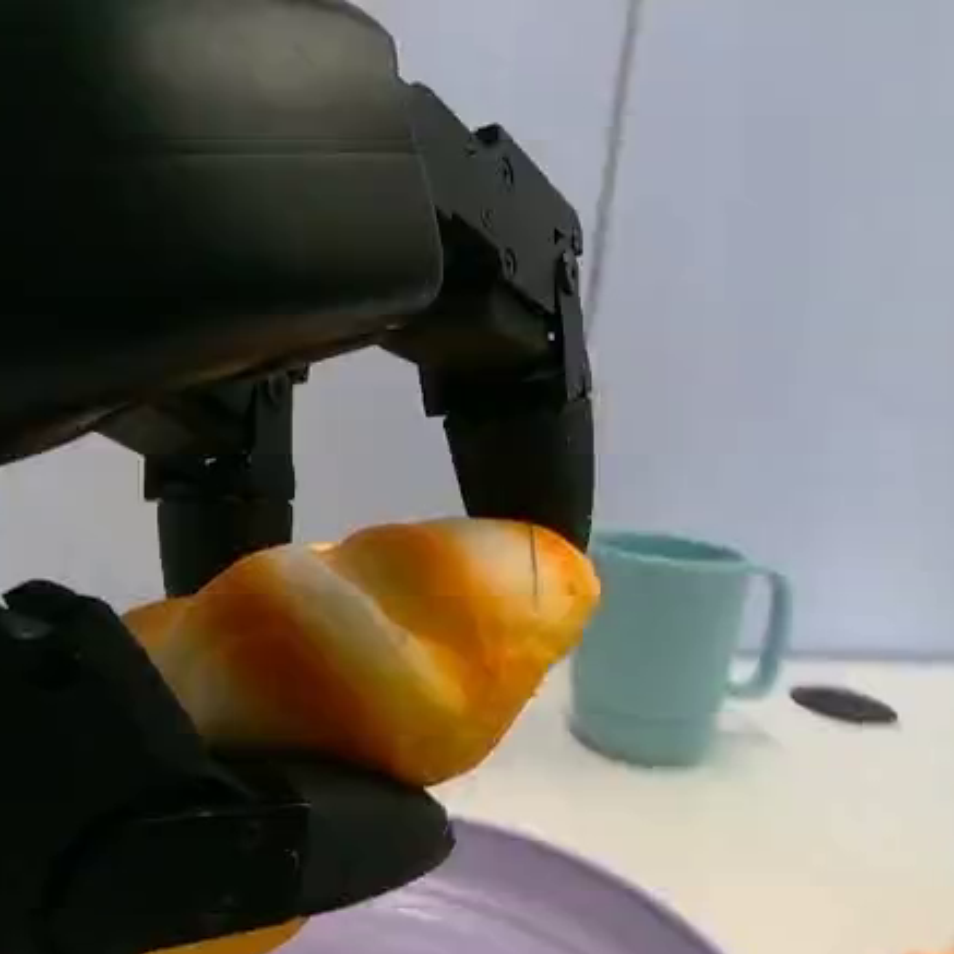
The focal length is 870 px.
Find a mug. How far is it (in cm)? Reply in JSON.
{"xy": [653, 656], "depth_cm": 36.3}
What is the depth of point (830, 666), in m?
0.544
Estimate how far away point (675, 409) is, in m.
0.507
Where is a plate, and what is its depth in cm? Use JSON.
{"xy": [518, 948], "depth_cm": 23.3}
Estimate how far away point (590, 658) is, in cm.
37.6
